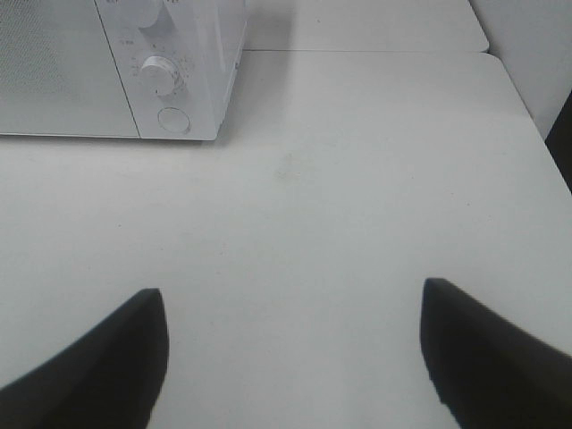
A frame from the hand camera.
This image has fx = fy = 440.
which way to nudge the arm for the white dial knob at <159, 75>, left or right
Left
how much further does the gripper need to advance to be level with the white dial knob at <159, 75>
36.9 centimetres
